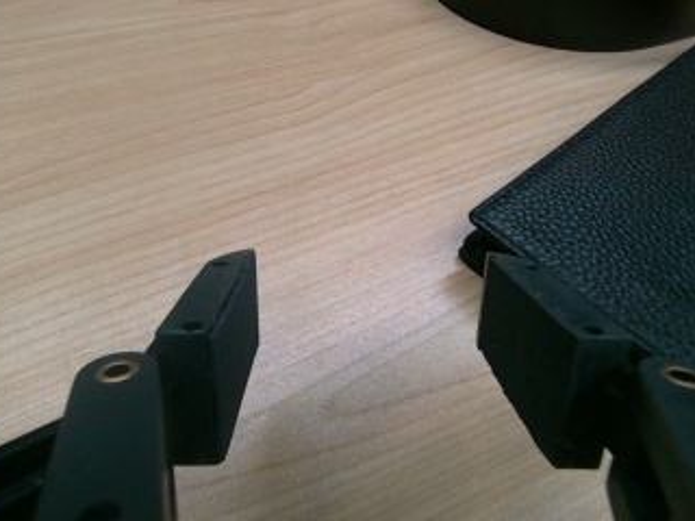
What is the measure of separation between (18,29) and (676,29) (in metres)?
0.311

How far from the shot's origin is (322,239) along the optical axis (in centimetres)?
15.2

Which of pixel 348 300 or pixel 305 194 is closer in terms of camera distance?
pixel 348 300

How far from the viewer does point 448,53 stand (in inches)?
8.65

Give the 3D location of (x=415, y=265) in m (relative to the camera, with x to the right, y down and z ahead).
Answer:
(0.021, 0.002, 0.148)

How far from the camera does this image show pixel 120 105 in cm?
18.7

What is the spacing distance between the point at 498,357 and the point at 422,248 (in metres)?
0.064

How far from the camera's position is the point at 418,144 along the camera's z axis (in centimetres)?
18.1

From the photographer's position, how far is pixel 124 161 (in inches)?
6.62

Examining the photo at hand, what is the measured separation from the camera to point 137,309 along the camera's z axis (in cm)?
13.4

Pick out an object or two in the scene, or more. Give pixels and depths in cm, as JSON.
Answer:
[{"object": "black leather wallet", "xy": [661, 218], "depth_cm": 14.3}]

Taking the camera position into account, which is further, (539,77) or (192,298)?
(539,77)

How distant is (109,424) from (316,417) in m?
0.070

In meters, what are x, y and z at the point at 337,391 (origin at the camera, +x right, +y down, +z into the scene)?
(-0.003, 0.034, 0.123)

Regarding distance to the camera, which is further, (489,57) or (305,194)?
(489,57)

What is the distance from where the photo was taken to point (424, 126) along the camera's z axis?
18.8 centimetres

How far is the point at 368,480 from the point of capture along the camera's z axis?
0.363 feet

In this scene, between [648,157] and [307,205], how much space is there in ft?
0.373
